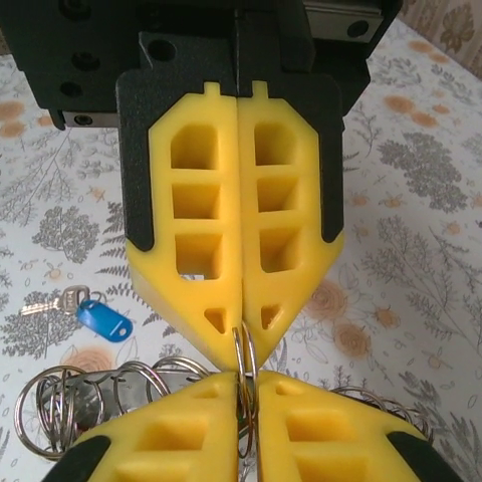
Tell me the sideways distance I'd have to cover to line up with the blue key at (94, 315). Write numbers in words.
One hundred sixteen millimetres left
How far past the fingertips, in the pointing direction, is the blue key at (94, 315)? Write numbers in words.
One hundred eighty-six millimetres
whats the distance to the silver key at (74, 295) from the gripper fingers
Write numbers in words.
Two hundred sixty-nine millimetres
